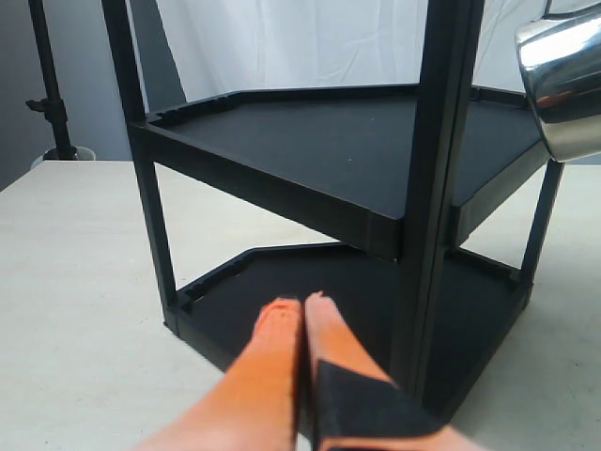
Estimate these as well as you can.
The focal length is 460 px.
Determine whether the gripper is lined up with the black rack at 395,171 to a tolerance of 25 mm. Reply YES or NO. NO
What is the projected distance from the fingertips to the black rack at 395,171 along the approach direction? Around 0.144 m forward.
